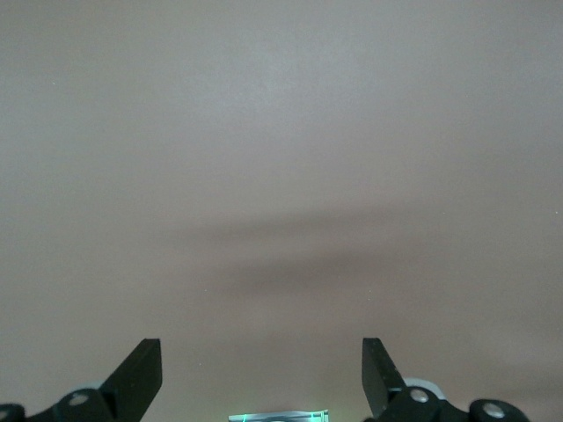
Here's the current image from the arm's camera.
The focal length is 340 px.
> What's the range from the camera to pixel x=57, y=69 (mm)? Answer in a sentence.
From the viewpoint of this photo, pixel x=57, y=69 is 521 millimetres away.
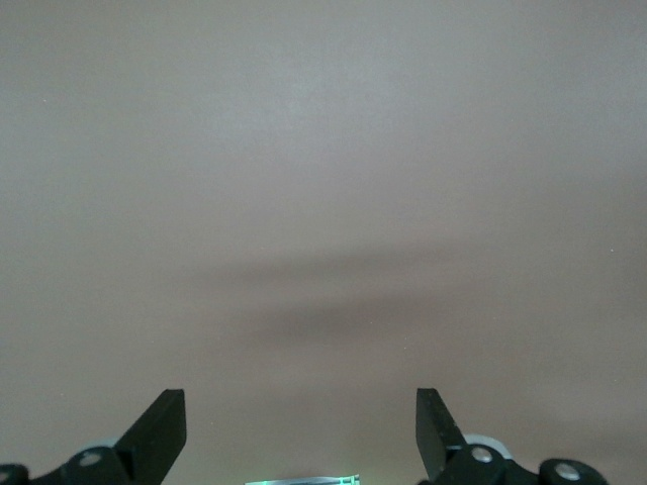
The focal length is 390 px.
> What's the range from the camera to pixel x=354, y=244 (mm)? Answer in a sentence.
From the viewpoint of this photo, pixel x=354, y=244 is 580 millimetres away.
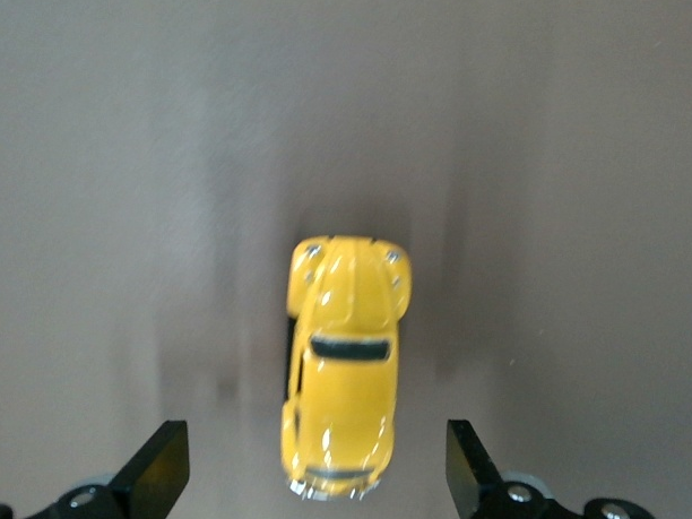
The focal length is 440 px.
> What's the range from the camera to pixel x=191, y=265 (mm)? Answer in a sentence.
From the viewpoint of this photo, pixel x=191, y=265 is 177 millimetres away.
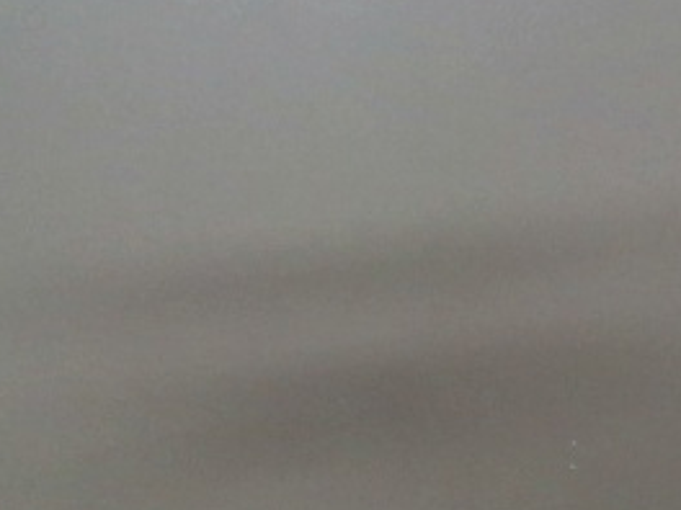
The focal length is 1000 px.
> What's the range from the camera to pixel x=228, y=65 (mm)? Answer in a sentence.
From the viewpoint of this photo, pixel x=228, y=65 is 580 millimetres away.
